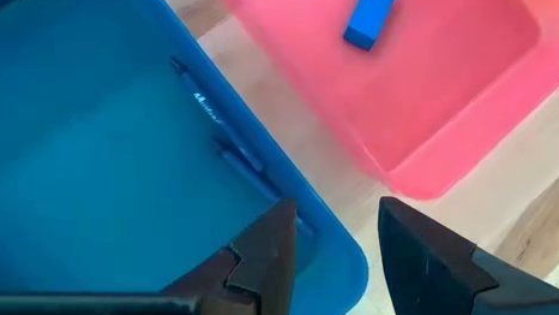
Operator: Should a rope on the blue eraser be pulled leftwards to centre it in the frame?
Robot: Yes.
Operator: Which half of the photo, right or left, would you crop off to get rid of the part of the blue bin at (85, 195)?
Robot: Left.
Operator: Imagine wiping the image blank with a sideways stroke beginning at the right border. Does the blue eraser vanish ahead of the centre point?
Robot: Yes.
